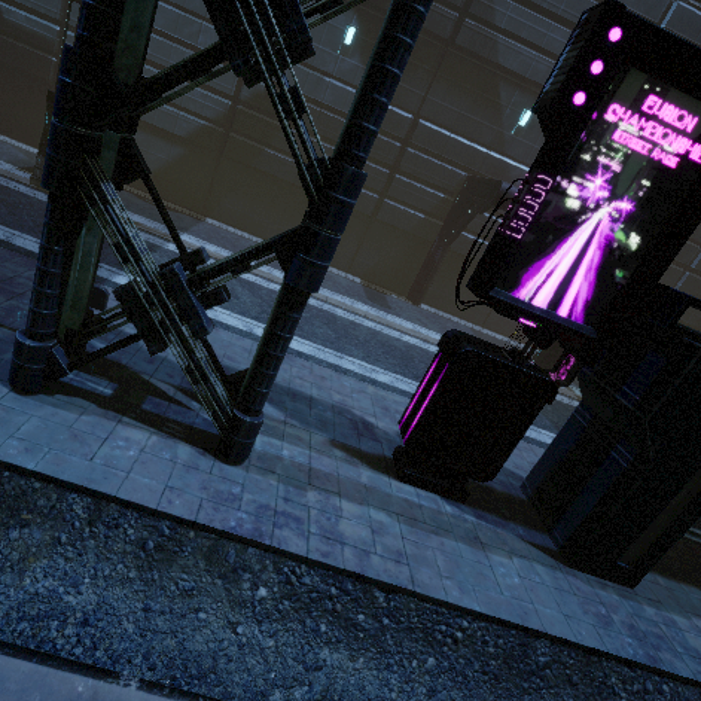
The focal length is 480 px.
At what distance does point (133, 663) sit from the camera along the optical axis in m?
4.19

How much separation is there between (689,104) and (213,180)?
49.7ft

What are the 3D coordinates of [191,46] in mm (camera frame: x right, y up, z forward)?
(-5358, 10106, 15396)

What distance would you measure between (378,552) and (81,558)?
3182mm

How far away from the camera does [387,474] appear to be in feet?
23.5

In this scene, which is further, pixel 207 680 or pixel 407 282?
pixel 407 282

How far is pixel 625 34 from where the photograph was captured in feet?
17.0

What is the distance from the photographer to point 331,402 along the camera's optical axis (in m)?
8.42

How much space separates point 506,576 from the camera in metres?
6.25

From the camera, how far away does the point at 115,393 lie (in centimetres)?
598

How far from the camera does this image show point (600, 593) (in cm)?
685

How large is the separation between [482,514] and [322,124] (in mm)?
14185

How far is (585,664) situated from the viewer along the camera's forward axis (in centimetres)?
579

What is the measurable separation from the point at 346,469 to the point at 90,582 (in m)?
3.47

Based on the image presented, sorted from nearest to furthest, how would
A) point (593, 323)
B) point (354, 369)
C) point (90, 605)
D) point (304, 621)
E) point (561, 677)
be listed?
point (90, 605) < point (304, 621) < point (561, 677) < point (593, 323) < point (354, 369)

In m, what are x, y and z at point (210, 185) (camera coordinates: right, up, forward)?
(-5.31, 6.19, 17.40)

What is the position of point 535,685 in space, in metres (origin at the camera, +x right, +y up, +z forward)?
(2.03, -3.75, 5.57)

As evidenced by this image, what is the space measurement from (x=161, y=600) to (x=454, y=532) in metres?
3.85

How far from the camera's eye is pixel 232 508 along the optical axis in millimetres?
5146

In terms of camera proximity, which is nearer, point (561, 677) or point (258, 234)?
point (561, 677)

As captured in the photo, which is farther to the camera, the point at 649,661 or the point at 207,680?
the point at 649,661

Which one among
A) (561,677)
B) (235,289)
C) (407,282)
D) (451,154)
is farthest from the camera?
(407,282)

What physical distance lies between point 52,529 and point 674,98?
791 cm
